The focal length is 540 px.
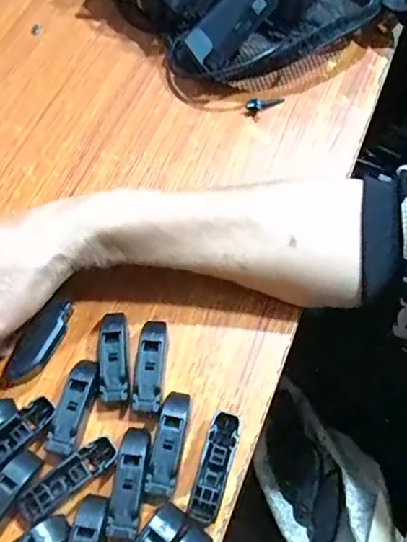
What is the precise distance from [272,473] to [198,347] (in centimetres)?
17.0

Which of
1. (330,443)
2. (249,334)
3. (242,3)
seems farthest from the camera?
(330,443)

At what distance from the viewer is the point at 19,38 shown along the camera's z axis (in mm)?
455

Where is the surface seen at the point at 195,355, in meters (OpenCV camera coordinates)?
(-0.005, 0.052, 0.336)

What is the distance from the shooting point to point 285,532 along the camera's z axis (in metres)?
0.43

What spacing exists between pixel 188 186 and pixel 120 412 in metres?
0.16

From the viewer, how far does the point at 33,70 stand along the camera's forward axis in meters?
0.44

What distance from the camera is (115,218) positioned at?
304mm

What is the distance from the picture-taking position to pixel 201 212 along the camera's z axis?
0.31 metres

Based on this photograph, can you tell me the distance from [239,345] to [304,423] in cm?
15.7

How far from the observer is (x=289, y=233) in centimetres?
31.1

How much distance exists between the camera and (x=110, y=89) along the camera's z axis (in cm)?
42.7

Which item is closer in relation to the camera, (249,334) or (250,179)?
(249,334)

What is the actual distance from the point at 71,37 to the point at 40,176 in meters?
0.14

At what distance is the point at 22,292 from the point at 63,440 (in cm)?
8.5

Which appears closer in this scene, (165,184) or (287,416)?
(165,184)

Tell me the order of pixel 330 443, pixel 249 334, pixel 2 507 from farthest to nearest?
pixel 330 443 > pixel 249 334 > pixel 2 507

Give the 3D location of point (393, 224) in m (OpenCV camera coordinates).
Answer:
(0.108, -0.026, 0.308)

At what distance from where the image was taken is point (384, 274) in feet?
1.02

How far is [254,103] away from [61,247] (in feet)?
0.65

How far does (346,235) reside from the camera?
31.1 centimetres

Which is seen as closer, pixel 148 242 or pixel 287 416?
pixel 148 242

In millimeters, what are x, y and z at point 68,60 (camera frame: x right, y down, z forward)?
(-111, -174, 442)
